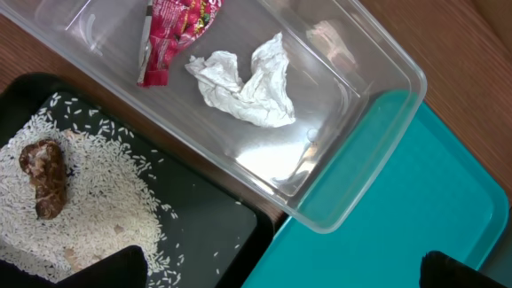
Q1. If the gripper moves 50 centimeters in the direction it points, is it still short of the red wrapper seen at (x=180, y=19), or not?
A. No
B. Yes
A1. A. No

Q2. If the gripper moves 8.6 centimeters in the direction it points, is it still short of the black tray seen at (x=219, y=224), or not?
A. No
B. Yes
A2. B. Yes

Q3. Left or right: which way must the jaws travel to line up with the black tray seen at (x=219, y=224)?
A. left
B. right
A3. A. left

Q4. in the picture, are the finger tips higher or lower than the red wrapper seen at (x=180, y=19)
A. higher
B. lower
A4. B. lower

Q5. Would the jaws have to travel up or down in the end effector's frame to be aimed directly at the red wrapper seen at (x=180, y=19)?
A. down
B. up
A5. B. up

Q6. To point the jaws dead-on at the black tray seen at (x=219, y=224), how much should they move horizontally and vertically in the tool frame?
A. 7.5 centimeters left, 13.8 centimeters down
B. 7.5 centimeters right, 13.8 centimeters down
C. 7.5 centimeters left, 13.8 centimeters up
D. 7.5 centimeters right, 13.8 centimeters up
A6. A. 7.5 centimeters left, 13.8 centimeters down

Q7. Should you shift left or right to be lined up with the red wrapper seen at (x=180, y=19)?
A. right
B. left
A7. B. left

